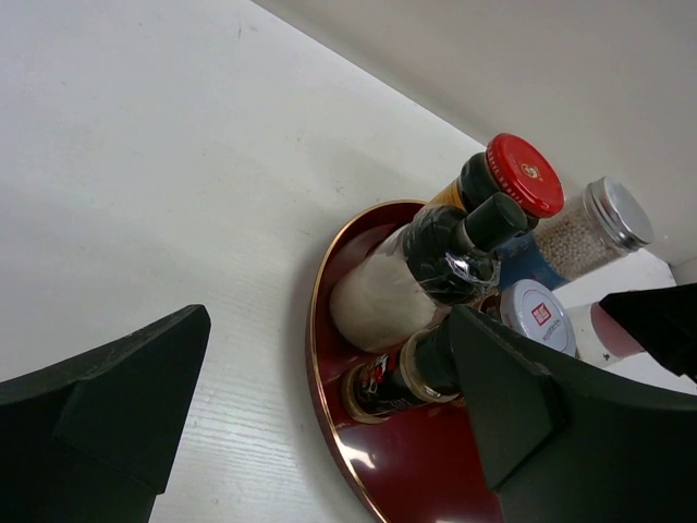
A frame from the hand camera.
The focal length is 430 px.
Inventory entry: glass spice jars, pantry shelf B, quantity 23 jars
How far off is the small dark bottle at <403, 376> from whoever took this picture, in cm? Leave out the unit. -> 23
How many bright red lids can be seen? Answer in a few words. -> Just one
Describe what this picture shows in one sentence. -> Several bottles and jars stand together on a round, shiny dark red tray with a gold rim, on a white surface, with the dark fingers of a gripper in the foreground.
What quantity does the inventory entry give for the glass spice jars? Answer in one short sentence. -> The entry lists 23 jars.
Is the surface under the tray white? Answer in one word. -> Yes
